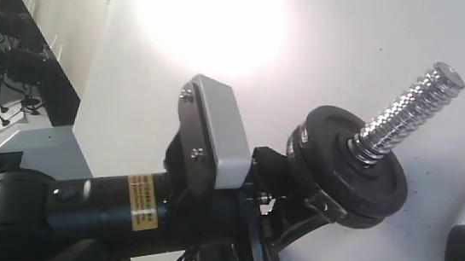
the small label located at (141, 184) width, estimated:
1.5 cm
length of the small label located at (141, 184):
3.7 cm
